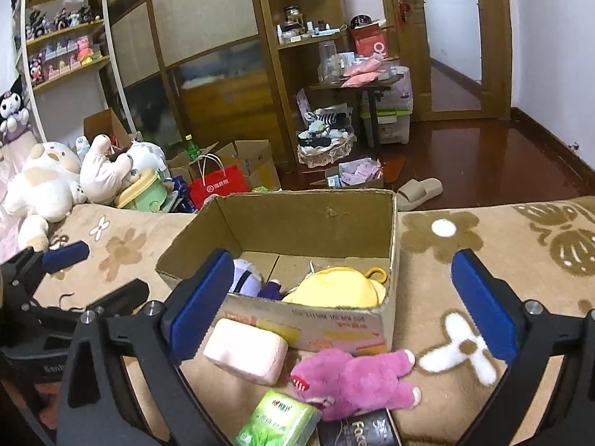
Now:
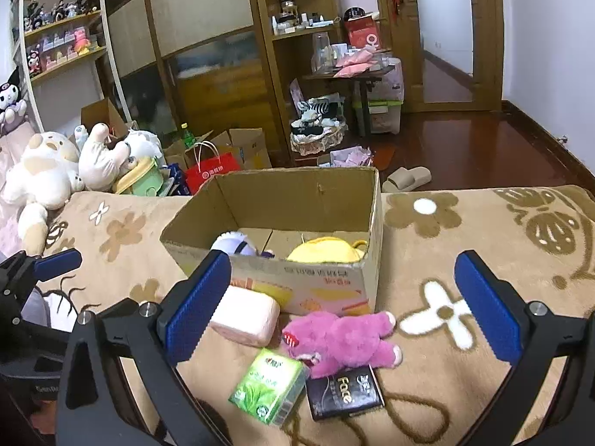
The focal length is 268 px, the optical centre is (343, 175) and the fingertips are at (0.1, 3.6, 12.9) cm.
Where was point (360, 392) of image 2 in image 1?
[376, 436]
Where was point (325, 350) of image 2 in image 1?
[338, 393]
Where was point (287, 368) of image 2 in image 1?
[297, 412]
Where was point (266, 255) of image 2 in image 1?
[271, 287]
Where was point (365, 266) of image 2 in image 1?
[384, 311]
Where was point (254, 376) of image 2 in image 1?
[261, 419]
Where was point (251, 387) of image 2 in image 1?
[258, 431]
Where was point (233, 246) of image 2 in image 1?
[236, 277]
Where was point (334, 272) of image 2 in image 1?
[348, 317]
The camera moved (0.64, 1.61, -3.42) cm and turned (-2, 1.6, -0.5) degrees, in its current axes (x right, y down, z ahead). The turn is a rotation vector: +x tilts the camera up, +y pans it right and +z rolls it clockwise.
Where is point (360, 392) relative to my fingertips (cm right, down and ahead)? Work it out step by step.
In image 1: (376, 436)
Lens distortion: too large to triangulate
Depth by eye ~ 17.7 cm
Right of the camera ~ 1.5 cm
Down from the camera ~ 19.1 cm
From the fingertips = (right, down, depth) - fingertips = (1.5, 19.1, 17.7) - (0.1, 3.6, 12.9) = (1.4, 15.5, 4.8) cm
Between the fingers? no
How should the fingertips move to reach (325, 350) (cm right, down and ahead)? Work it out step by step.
In image 1: (338, 393)
Lens distortion: too large to triangulate
Depth by eye ~ 21.2 cm
Right of the camera ~ -1.7 cm
Down from the camera ~ 16.5 cm
From the fingertips = (right, down, depth) - fingertips = (-1.7, 16.5, 21.2) - (0.1, 3.6, 12.9) = (-1.8, 12.9, 8.3) cm
Between the fingers? no
